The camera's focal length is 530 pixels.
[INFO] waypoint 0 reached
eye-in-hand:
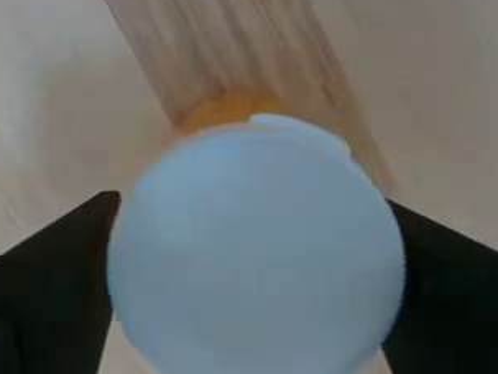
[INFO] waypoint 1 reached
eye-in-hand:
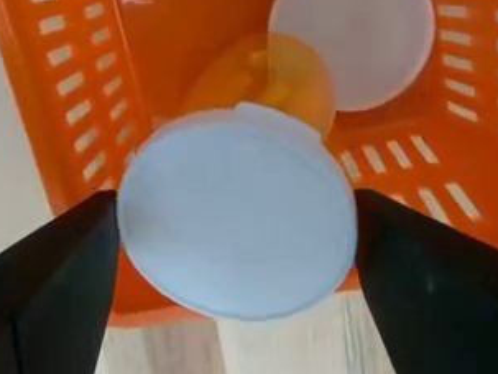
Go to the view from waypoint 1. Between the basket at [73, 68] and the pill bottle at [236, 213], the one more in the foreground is the pill bottle.
